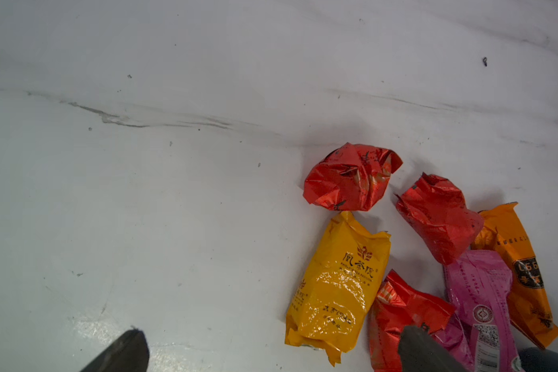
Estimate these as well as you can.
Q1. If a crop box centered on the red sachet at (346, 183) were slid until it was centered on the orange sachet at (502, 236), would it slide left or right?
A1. right

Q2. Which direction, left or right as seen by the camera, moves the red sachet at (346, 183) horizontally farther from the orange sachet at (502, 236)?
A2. left

